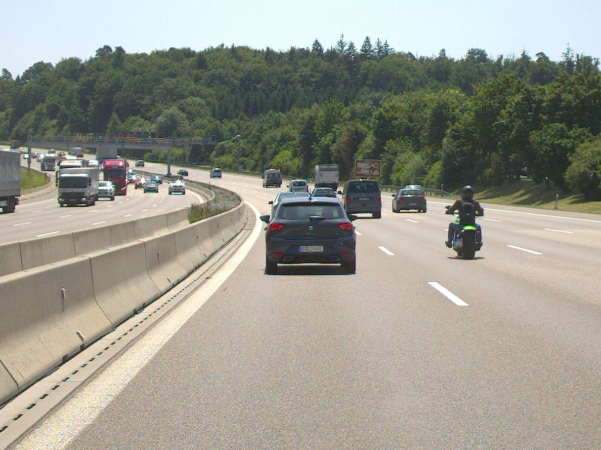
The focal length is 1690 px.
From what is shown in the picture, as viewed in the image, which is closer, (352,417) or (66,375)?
(352,417)

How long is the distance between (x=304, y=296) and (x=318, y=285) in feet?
9.33

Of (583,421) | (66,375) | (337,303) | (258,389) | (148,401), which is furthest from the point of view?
(337,303)

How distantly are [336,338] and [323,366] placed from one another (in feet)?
9.06

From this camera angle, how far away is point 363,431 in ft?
35.4

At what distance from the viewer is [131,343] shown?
1696cm

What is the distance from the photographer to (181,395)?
1256 cm

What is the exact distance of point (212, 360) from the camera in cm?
1504

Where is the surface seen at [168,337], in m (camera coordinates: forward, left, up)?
(17.46, 1.35, -1.15)

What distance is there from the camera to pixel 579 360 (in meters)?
15.1

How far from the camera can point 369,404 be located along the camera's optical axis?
1207 cm

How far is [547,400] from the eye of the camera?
12397mm

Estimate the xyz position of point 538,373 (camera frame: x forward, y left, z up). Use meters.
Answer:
(14.24, -2.01, -1.24)

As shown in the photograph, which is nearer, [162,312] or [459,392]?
[459,392]

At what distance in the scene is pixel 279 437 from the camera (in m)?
10.4

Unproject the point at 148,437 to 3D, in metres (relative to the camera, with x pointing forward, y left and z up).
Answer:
(10.39, 0.93, -1.30)

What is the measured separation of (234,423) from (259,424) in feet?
0.55

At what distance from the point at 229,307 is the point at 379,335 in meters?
4.60

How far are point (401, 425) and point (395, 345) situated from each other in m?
5.72

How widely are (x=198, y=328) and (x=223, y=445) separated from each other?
27.8ft

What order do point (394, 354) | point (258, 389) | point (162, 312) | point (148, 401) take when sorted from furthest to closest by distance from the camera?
point (162, 312)
point (394, 354)
point (258, 389)
point (148, 401)

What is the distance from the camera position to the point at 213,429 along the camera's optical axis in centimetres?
1081

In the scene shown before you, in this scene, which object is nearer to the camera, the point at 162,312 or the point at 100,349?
the point at 100,349
